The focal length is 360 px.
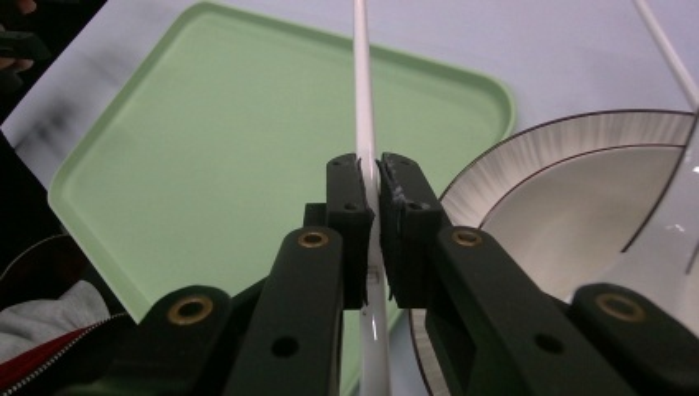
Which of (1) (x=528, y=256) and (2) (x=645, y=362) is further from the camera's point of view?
(1) (x=528, y=256)

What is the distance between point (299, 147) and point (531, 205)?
0.163m

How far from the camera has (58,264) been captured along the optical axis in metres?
0.427

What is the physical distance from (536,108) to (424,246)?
0.177 metres

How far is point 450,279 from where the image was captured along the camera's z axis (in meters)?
0.070

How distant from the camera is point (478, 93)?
22.9 cm

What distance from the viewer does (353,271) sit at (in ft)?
0.279

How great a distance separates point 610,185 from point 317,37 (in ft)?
0.788

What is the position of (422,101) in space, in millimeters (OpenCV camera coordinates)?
(51, -65, 244)

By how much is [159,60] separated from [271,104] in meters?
0.188

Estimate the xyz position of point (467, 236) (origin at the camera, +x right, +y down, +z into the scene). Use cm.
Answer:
(2.6, 0.9, 7.8)

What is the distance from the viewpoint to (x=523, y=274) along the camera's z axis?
6.5 cm

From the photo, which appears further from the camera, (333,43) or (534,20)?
(333,43)

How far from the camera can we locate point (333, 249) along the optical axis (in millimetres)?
73

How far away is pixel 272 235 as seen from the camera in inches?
9.88

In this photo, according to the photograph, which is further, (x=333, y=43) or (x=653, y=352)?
(x=333, y=43)

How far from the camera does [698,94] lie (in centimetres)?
18.8
